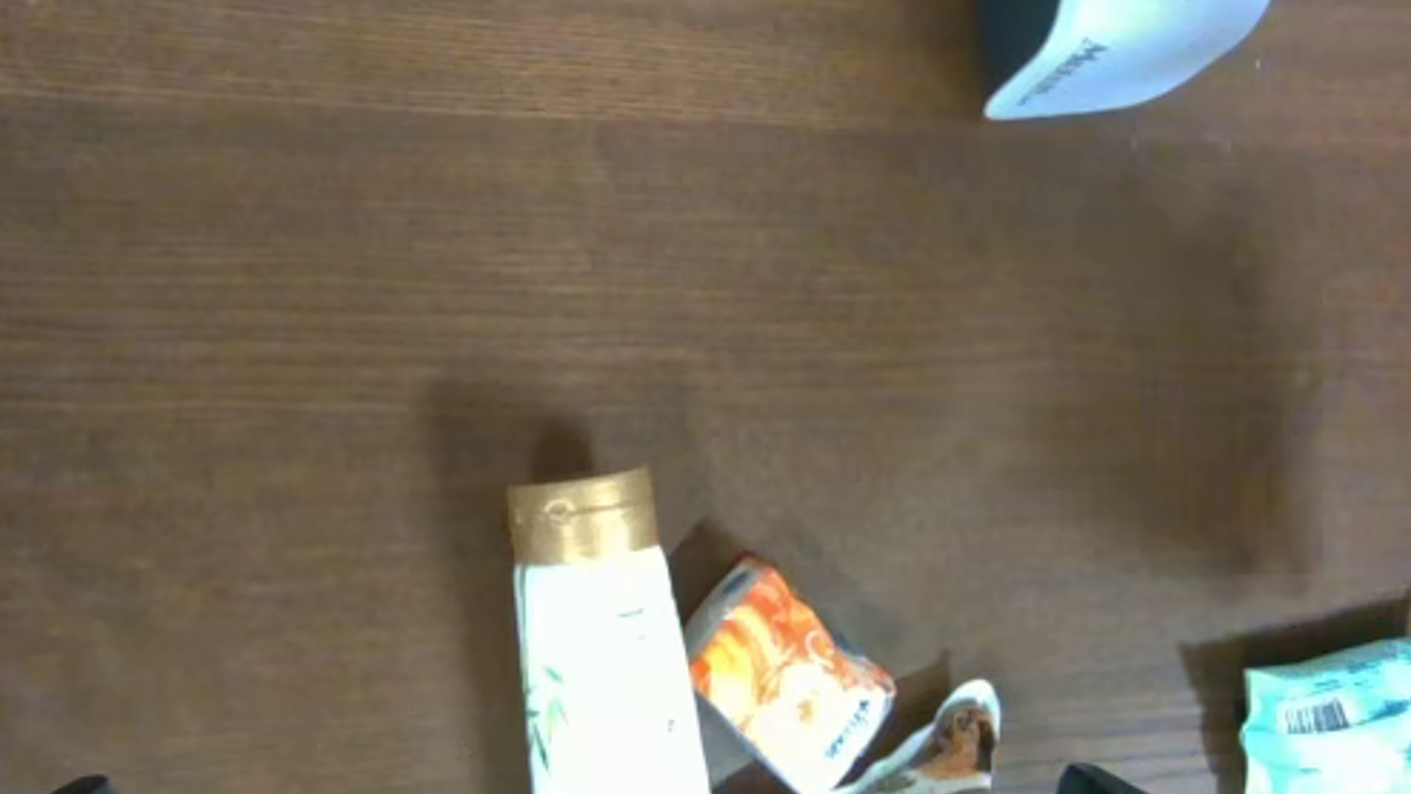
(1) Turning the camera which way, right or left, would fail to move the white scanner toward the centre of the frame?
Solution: Left.
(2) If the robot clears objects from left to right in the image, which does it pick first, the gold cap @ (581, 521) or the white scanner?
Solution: The gold cap.
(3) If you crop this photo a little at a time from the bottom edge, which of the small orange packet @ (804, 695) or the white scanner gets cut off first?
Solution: The small orange packet.
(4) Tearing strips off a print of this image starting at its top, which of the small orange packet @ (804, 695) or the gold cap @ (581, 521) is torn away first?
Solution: The gold cap.
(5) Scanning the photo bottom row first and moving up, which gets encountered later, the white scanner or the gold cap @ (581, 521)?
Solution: The white scanner.
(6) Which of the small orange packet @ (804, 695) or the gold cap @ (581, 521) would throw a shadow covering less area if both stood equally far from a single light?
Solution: The gold cap.
